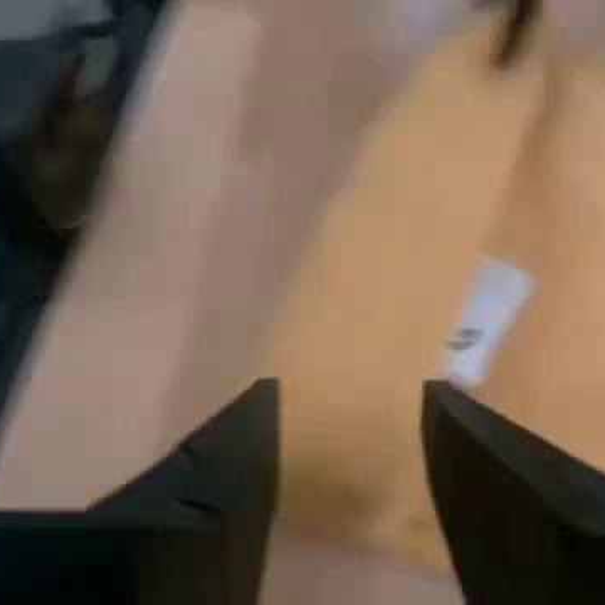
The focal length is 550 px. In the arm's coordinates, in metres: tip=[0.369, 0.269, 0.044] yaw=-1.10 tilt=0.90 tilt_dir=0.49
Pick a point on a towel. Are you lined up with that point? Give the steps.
Towel: at (604, 252)
Going straight down, the gripper lands at: (345, 459)
Offset right in the picture ≈ 0.097 m
Offset up in the picture ≈ 0.076 m
Picture right, in the arm's axes = (cos(yaw), sin(yaw)) = (cos(-1.10), sin(-1.10)) = (0.454, -0.891)
Picture up, in the arm's axes = (-sin(yaw), cos(yaw)) = (0.891, 0.454)
Move = offset right × picture right + offset up × picture up = 0.097 × (0.454, -0.891) + 0.076 × (0.891, 0.454) = (0.112, -0.052) m
Target = tip + move = (0.369, 0.269) + (0.112, -0.052) = (0.481, 0.217) m
Distance to move = √(0.112² + (-0.052)²) = 0.123 m
Lined up (within 0.02 m)? 0.123 ≥ 0.02, so no
